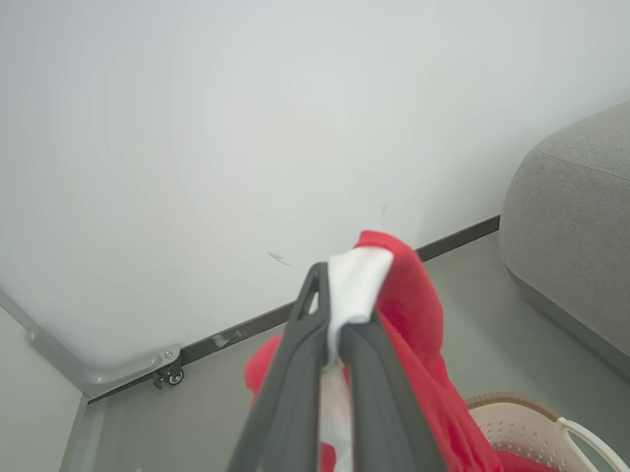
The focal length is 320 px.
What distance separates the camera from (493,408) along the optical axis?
34.9 cm

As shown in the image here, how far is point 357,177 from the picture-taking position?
2.214 feet

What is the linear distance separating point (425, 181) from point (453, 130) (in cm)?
12.2

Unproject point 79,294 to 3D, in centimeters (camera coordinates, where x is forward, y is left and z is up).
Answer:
(64.1, 46.4, -11.6)

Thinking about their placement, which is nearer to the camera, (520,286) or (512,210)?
(512,210)

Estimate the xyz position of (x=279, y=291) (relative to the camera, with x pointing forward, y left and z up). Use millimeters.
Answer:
(754, 83, -132)

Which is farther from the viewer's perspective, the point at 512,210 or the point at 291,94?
the point at 291,94

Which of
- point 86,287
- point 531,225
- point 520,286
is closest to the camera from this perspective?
point 531,225

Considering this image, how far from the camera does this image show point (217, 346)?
76.5cm

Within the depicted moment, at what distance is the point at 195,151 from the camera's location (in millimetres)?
582

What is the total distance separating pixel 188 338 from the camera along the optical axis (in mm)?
746

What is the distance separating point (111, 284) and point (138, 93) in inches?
14.47

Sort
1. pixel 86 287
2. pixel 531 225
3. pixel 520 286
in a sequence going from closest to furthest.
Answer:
pixel 531 225 → pixel 520 286 → pixel 86 287

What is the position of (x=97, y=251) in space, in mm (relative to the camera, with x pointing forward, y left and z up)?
(616, 408, -29)

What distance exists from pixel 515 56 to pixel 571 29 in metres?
0.15

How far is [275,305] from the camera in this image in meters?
0.77

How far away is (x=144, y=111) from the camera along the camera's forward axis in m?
0.54

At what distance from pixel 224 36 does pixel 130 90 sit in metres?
0.17

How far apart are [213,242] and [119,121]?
10.29 inches

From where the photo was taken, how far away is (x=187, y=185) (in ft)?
1.99

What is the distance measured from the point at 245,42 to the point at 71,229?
0.45 meters

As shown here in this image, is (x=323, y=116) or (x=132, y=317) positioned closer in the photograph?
(x=323, y=116)

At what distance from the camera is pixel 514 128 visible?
70.5 cm
